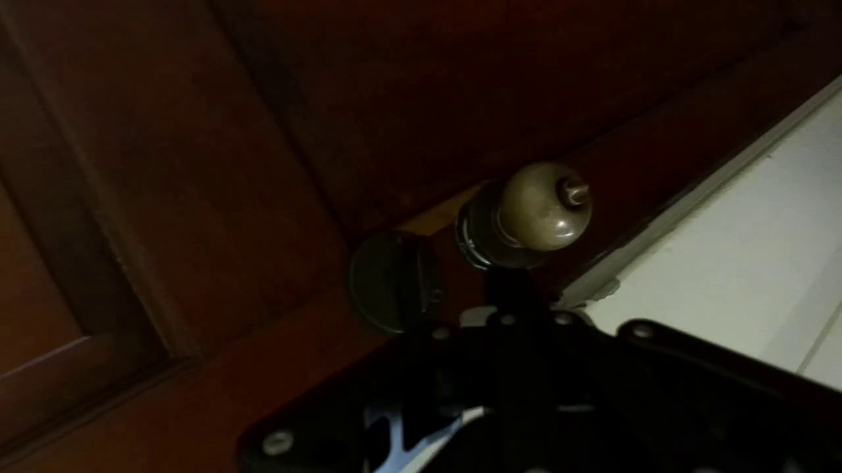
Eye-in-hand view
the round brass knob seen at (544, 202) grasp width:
0.05 m
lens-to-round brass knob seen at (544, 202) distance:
0.27 m
